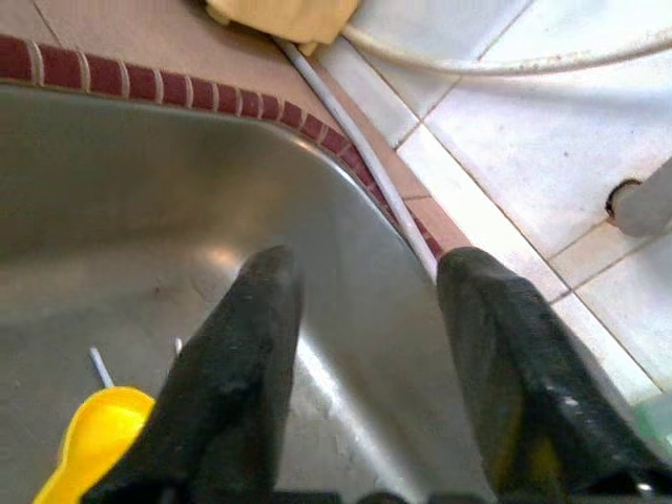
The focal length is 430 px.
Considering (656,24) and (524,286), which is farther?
(656,24)

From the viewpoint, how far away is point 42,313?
26.1cm

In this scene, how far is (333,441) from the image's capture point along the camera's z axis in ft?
1.091

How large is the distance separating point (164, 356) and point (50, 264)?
95 mm

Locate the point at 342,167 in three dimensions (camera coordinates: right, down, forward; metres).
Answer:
(0.004, -0.062, 0.327)

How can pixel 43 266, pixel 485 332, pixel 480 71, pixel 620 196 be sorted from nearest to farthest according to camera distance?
pixel 485 332
pixel 43 266
pixel 620 196
pixel 480 71

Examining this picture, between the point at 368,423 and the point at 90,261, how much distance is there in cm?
24.3

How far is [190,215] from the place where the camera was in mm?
318

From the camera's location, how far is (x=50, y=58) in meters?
0.182

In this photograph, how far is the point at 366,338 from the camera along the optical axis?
333 millimetres

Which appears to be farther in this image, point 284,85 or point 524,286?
point 284,85

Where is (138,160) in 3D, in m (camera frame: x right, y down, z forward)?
(-0.117, -0.051, 0.246)

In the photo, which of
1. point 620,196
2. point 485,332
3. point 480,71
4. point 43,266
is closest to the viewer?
point 485,332

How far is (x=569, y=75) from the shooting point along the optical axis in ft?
1.025

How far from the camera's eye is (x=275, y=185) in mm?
325

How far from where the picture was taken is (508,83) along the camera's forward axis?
0.336 m

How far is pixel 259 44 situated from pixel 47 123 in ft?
0.675

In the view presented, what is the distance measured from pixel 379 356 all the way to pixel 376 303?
0.140 feet

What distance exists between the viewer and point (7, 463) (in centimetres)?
21.4

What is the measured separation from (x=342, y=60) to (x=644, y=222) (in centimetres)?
29.1

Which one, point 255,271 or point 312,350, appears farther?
point 312,350

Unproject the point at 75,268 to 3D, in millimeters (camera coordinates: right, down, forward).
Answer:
(-177, 14, 281)

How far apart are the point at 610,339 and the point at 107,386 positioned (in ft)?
1.186
